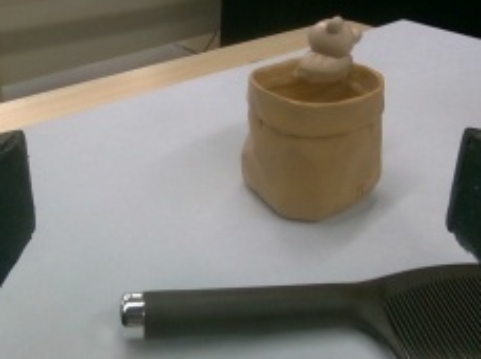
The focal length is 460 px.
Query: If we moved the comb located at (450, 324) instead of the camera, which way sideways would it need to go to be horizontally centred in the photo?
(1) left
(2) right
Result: (1) left
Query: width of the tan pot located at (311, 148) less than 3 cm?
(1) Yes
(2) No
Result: (2) No
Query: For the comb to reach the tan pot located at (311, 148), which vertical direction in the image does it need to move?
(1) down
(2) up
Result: (2) up
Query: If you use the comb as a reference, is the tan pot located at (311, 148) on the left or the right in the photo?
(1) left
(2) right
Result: (1) left
